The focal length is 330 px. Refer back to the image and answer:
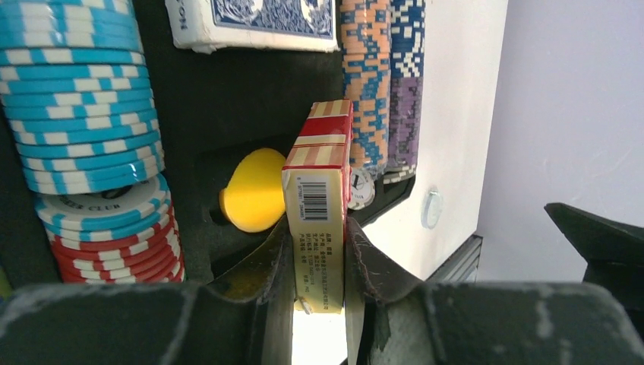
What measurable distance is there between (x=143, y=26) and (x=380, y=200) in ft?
0.66

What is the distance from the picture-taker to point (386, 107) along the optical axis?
0.21m

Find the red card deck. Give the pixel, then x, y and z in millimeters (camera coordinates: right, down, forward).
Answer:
[319,220], at (-2, 13, 115)

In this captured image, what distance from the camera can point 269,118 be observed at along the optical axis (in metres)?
0.16

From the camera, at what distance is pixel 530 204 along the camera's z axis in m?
0.71

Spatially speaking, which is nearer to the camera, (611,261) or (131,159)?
(131,159)

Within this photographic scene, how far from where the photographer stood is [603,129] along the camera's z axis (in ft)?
1.98

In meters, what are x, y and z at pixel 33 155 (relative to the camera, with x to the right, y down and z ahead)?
(-0.083, -0.008, 0.093)

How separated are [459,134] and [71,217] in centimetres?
53.0

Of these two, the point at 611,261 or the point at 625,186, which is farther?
the point at 625,186

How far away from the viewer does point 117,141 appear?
0.10m

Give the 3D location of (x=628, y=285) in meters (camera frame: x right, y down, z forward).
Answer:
(0.247, 0.083, 0.263)

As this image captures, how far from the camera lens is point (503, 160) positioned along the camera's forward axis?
0.72 meters

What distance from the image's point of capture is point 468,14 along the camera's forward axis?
1.544 ft

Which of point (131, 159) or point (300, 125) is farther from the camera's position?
point (300, 125)

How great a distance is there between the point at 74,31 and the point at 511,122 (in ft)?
2.54

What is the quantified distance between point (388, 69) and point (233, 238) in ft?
0.45

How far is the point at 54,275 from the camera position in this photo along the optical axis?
0.11m
